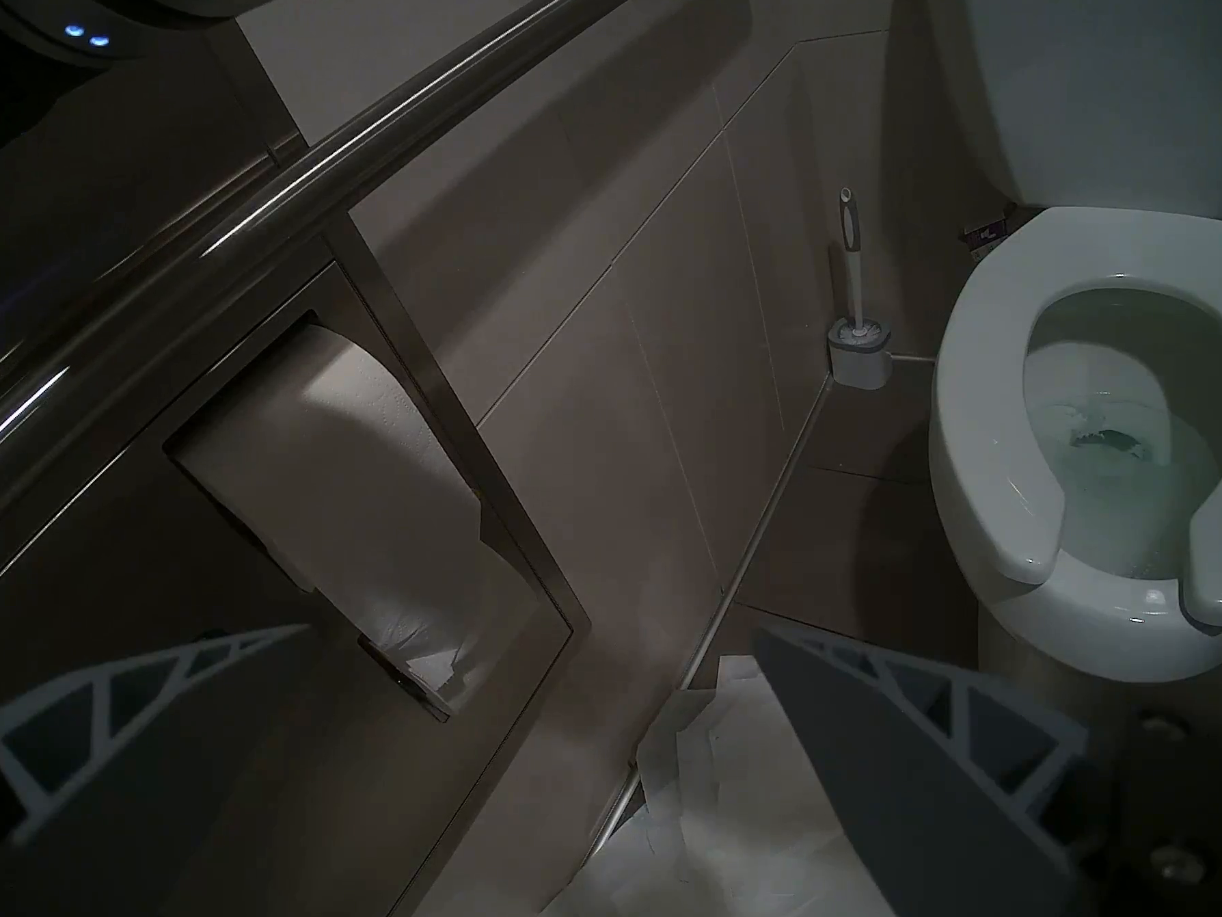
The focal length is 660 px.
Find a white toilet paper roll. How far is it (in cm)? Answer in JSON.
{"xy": [356, 476], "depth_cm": 39.7}
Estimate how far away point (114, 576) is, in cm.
34.5
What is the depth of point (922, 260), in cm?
107.0
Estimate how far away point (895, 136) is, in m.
0.955
